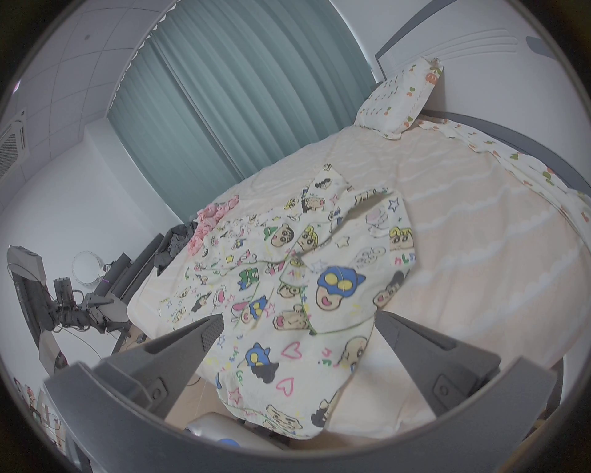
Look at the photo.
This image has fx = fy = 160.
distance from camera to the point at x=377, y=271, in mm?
145 millimetres
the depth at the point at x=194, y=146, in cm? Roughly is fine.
158 centimetres
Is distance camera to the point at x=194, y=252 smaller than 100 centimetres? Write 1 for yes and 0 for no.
1
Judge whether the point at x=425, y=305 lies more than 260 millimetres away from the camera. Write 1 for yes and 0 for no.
0
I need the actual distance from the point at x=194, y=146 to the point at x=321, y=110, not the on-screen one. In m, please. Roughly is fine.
1.51 metres
